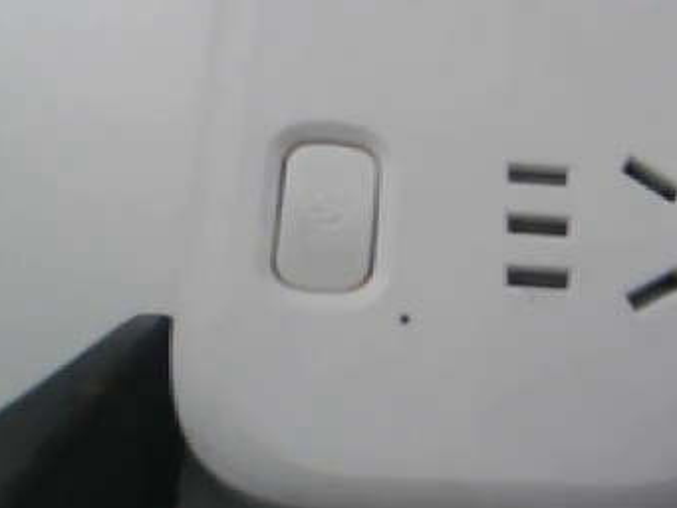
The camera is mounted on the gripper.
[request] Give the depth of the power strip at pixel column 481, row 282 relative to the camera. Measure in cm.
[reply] 11.3 cm.
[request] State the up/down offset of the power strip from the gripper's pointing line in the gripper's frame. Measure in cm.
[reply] 1.9 cm up.
